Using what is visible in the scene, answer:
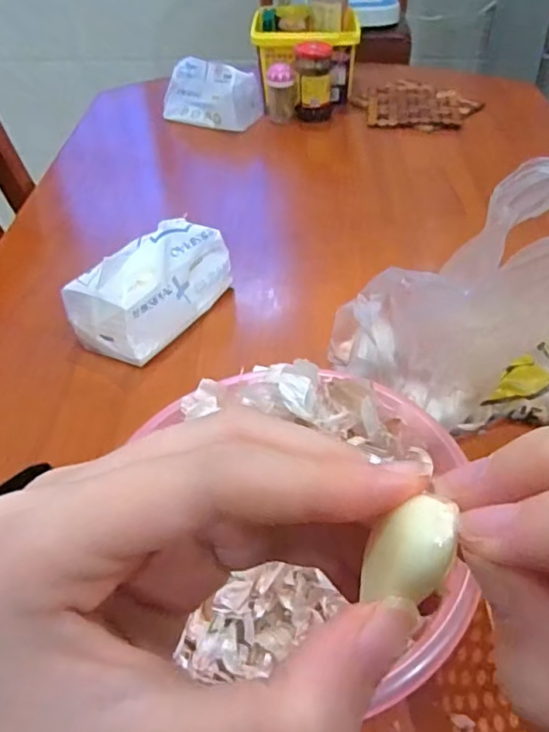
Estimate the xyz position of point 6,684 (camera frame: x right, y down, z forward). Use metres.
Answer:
(-0.044, 0.053, 0.100)

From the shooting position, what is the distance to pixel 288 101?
0.991 m

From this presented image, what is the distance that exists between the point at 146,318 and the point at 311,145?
552mm

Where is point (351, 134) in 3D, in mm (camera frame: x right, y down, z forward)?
(135, -402, 976)

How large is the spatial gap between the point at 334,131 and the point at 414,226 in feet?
1.166

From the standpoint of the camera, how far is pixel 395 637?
3.74 inches

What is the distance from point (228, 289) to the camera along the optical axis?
2.146 ft

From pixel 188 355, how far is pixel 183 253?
105 millimetres

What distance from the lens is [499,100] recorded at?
103.1 cm

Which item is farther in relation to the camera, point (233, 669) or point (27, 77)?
point (27, 77)

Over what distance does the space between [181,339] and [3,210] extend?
0.422 metres

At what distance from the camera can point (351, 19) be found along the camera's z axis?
1.023 metres

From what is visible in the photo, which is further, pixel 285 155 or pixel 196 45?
pixel 196 45

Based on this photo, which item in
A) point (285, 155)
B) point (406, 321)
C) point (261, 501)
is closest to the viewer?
point (261, 501)

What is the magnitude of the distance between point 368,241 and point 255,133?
0.402 meters

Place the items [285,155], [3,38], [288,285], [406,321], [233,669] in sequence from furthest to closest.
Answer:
[3,38], [285,155], [288,285], [406,321], [233,669]

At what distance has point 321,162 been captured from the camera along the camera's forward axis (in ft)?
2.990

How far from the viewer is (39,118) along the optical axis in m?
2.034

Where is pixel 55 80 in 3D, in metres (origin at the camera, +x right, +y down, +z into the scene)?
(-0.724, -0.959, 1.974)

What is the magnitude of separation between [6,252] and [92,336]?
0.863ft

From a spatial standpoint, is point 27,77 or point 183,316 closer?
point 183,316

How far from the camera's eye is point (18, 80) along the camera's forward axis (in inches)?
76.93

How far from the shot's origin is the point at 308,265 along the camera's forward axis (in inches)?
27.14
